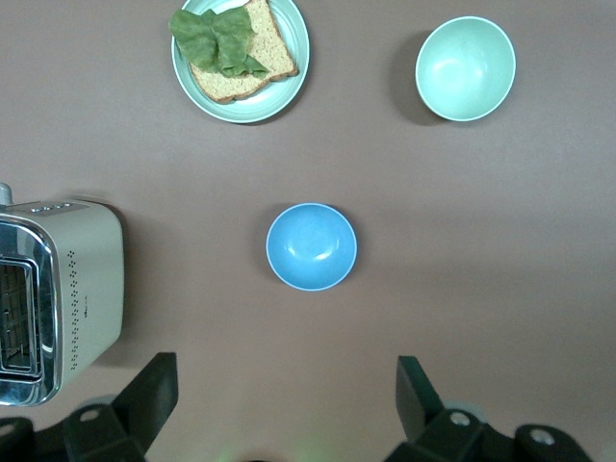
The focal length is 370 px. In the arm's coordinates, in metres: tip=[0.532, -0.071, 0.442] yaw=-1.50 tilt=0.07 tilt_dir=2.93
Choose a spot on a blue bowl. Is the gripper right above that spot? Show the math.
Blue bowl: pixel (311, 244)
Spot straight below the gripper: (310, 231)
Gap right in the image ≈ 0.001 m
Gap up in the image ≈ -0.022 m
Image right, in the arm's axes = (cos(yaw), sin(yaw)) = (cos(-1.50), sin(-1.50)) = (0.071, -0.997)
Image up, in the arm's axes = (-sin(yaw), cos(yaw)) = (0.997, 0.071)
Move = gap right × image right + gap up × image up = 0.001 × (0.071, -0.997) + (-0.022) × (0.997, 0.071) = (-0.022, -0.003) m
Target = tip + move = (0.532, -0.071) + (-0.022, -0.003) = (0.510, -0.074) m
Length of the move = √((-0.022)² + (-0.003)²) = 0.022 m
Lined up (within 0.02 m)? 0.022 ≥ 0.02, so no
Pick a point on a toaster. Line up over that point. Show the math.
Toaster: pixel (61, 245)
Spot straight below the gripper: (310, 231)
Gap right in the image ≈ -0.302 m
Gap up in the image ≈ 0.010 m (measured in the arm's xy plane; from this camera angle, the point appears below the landing spot)
Image right, in the arm's axes = (cos(yaw), sin(yaw)) = (cos(-1.50), sin(-1.50)) = (0.071, -0.997)
Image up, in the arm's axes = (-sin(yaw), cos(yaw)) = (0.997, 0.071)
Move = gap right × image right + gap up × image up = -0.302 × (0.071, -0.997) + 0.010 × (0.997, 0.071) = (-0.011, 0.302) m
Target = tip + move = (0.532, -0.071) + (-0.011, 0.302) = (0.521, 0.231) m
Length of the move = √((-0.011)² + 0.302²) = 0.302 m
Lined up before the move (within 0.02 m)? 0.302 ≥ 0.02, so no
